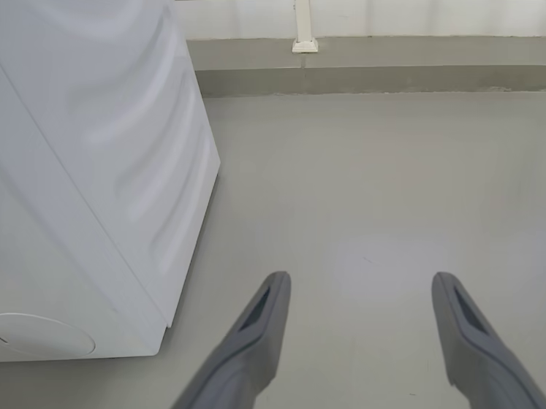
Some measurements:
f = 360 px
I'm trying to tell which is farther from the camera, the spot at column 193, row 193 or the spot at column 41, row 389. the spot at column 193, row 193
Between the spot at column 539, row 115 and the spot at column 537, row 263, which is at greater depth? the spot at column 539, row 115
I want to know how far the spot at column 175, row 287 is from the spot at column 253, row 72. approximately 652 millimetres
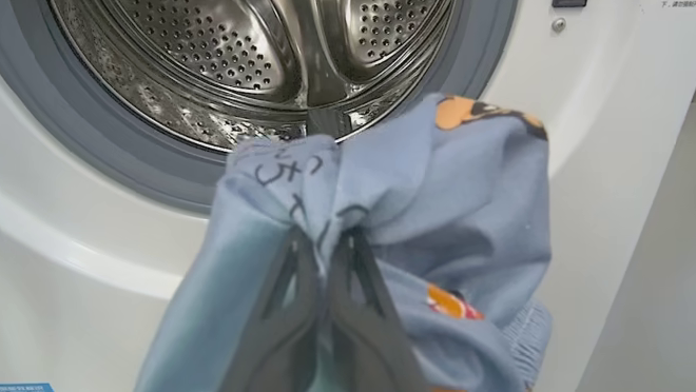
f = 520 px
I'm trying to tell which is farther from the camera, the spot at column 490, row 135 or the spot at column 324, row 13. the spot at column 324, row 13
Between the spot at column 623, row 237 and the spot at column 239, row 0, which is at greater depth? the spot at column 239, row 0
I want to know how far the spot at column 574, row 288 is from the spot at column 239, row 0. approximately 477 millimetres
